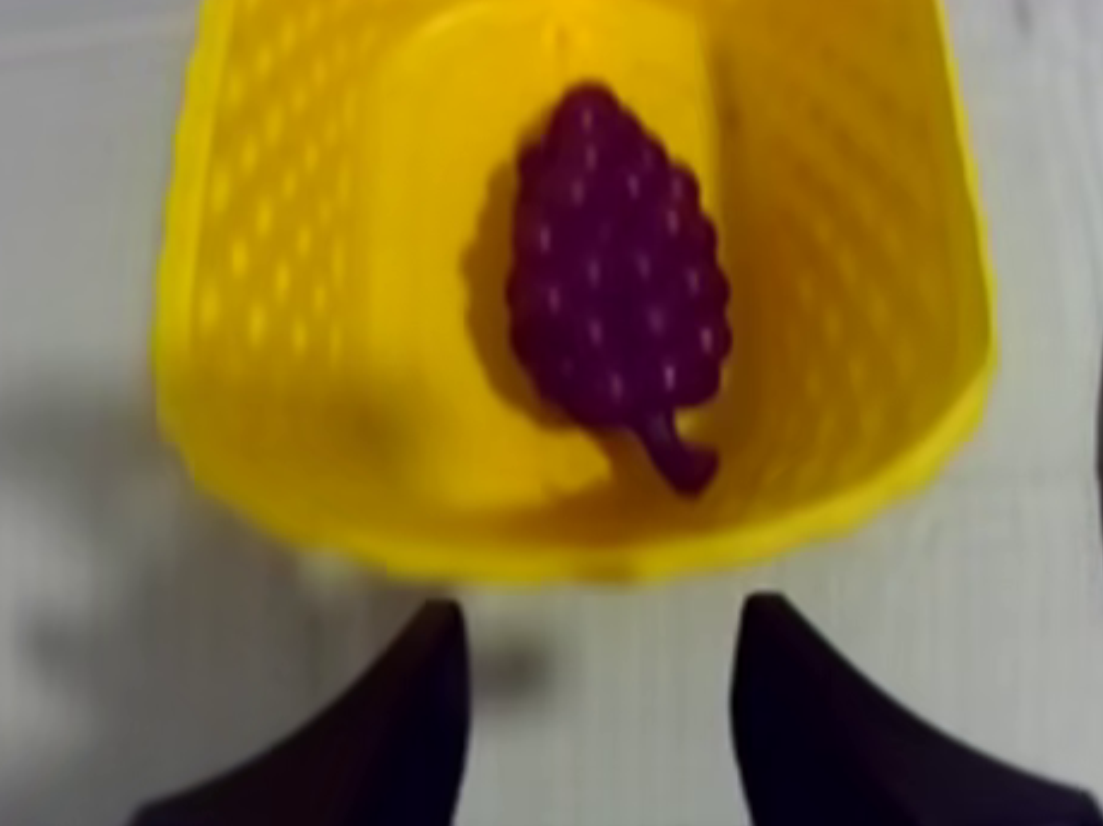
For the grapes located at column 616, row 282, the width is 0.07 metres.
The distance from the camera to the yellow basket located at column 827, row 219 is 0.28 metres.
